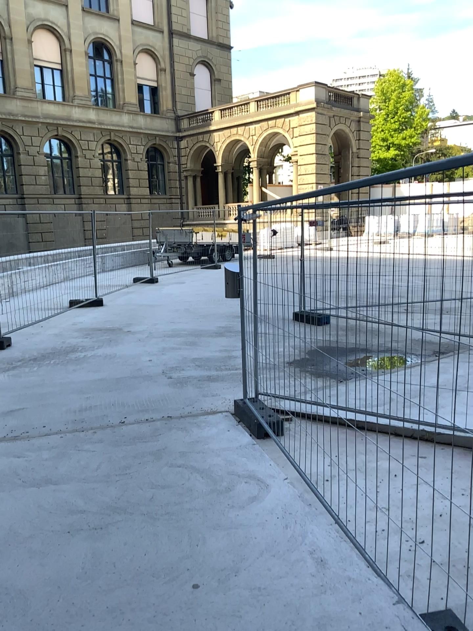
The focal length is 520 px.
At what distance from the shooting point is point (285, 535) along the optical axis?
2602mm

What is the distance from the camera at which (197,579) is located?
2248mm

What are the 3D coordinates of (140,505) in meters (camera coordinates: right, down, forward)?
(-0.55, 1.13, 3.02)

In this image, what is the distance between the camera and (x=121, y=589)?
7.23 ft

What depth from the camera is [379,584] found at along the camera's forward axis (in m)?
2.23

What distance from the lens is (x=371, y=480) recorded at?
3.57 m

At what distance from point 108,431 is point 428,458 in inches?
101

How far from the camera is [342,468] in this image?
12.4 feet

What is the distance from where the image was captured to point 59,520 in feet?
9.47

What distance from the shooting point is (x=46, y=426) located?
465 cm

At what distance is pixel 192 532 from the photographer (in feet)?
8.74

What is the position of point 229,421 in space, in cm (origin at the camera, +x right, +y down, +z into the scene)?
(-6, 102, 472)

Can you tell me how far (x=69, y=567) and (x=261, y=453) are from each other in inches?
69.8

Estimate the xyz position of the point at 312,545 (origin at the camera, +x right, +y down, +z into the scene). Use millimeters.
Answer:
(370, 1127, 2504)

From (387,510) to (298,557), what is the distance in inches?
40.9
